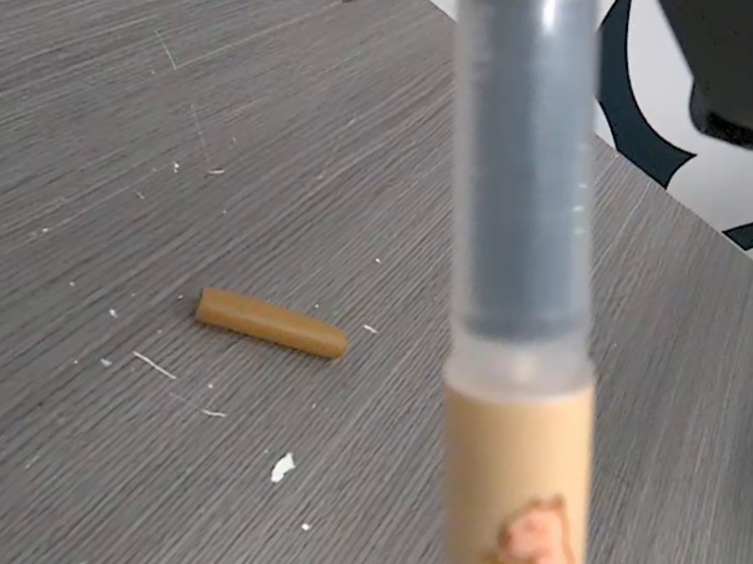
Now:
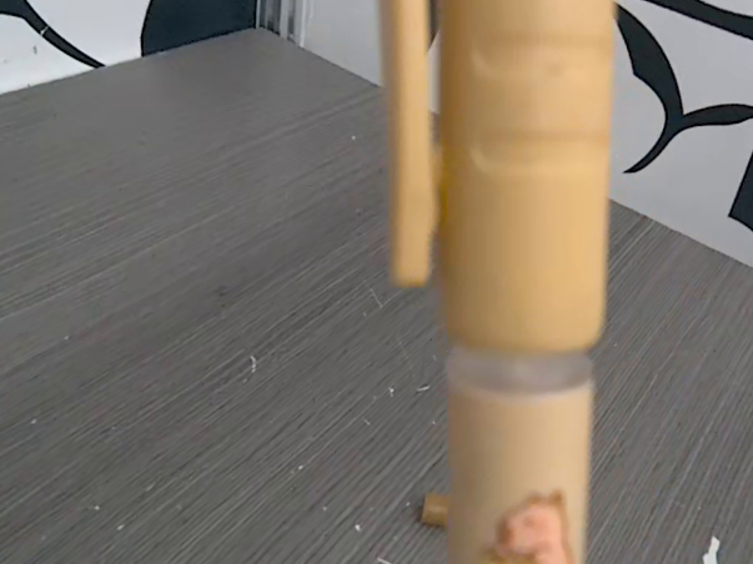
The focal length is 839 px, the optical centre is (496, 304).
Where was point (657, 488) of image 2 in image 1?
hidden
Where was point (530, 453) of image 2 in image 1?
moved
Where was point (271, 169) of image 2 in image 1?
out of view
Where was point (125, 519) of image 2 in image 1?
out of view
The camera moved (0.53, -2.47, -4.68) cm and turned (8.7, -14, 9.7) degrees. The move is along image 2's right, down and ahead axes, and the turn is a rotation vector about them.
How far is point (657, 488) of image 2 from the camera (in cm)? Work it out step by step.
In image 1: hidden, so can't triangulate
Estimated depth: about 42.7 cm
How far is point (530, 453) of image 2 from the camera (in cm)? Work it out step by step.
In image 1: it moved, so can't triangulate
Estimated depth: about 6.2 cm
